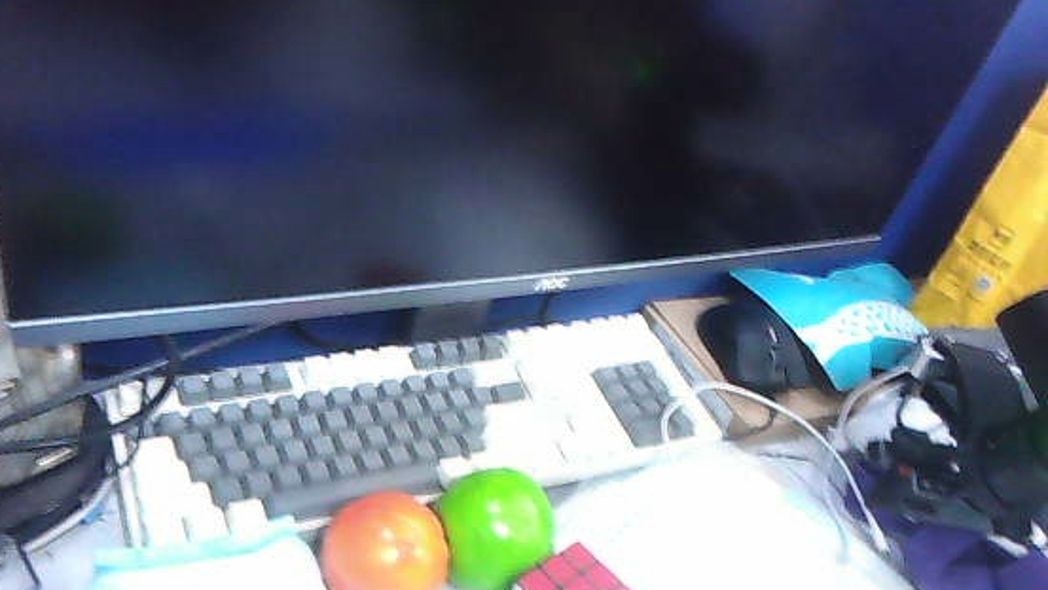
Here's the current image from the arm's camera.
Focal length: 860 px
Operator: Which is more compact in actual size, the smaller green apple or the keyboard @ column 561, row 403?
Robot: The smaller green apple.
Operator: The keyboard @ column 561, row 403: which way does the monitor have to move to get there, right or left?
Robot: Right.
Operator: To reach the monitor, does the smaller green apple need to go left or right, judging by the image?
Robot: Left.
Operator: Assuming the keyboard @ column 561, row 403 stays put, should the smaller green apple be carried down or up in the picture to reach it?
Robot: Up.
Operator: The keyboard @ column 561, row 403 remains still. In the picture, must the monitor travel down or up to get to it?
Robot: Down.
